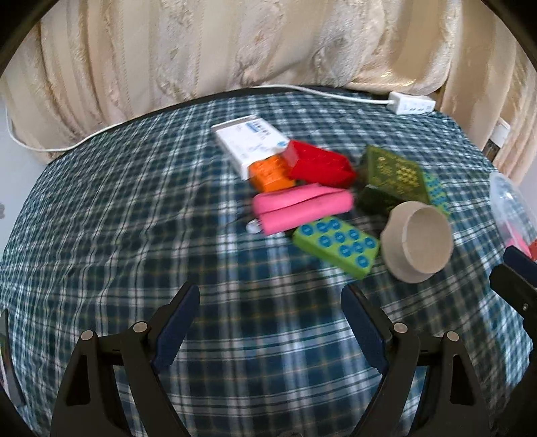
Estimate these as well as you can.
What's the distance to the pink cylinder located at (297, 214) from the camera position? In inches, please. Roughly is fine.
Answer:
6 inches
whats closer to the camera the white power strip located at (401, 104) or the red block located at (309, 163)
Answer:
the red block
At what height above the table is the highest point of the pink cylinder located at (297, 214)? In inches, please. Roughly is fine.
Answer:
1 inch
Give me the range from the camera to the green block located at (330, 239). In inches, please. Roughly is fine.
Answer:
6 inches
